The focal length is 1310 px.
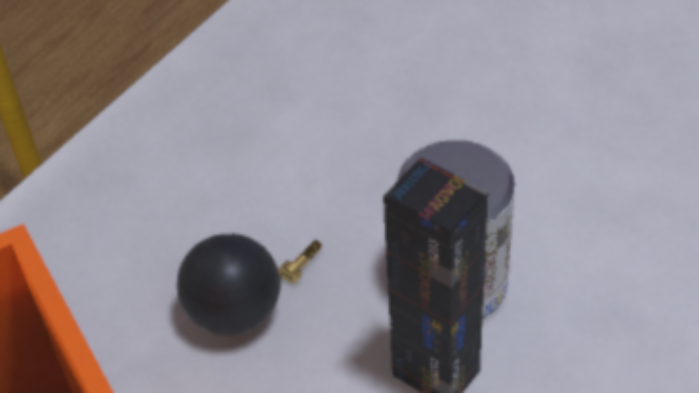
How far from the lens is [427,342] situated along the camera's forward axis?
796mm

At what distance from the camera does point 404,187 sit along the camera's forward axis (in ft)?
2.368

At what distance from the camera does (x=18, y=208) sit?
0.967m

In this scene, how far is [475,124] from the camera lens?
100.0 cm

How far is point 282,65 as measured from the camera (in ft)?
3.447

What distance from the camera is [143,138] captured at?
1007 mm

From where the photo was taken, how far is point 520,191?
954 millimetres

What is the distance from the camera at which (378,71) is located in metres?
1.042
